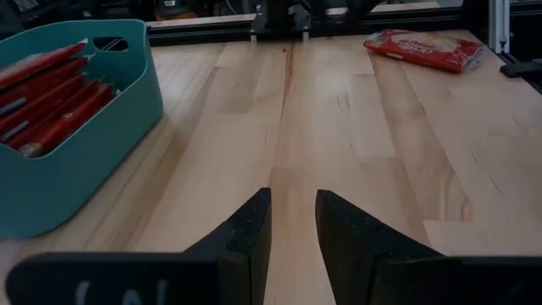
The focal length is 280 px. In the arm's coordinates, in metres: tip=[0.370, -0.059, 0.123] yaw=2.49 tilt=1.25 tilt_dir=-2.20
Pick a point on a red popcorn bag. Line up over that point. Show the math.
Red popcorn bag: pixel (450, 54)
Spot straight below the gripper: below the picture
Gap right in the picture ≈ 0.259 m
Gap up in the picture ≈ 0.348 m
Picture right, in the arm's axes = (cos(yaw), sin(yaw)) = (cos(2.49), sin(2.49)) = (-0.795, 0.606)
Picture up, in the arm's axes = (-sin(yaw), cos(yaw)) = (-0.606, -0.795)
Move = gap right * picture right + gap up * picture up = 0.259 * (-0.795, 0.606) + 0.348 * (-0.606, -0.795) = (-0.417, -0.120) m
Target = tip + move = (0.370, -0.059) + (-0.417, -0.120) = (-0.047, -0.179) m
Distance to move = sqrt((-0.417)^2 + (-0.120)^2) = 0.434 m
Lined up before the move (within 0.02 m)? 0.434 >= 0.02, so no
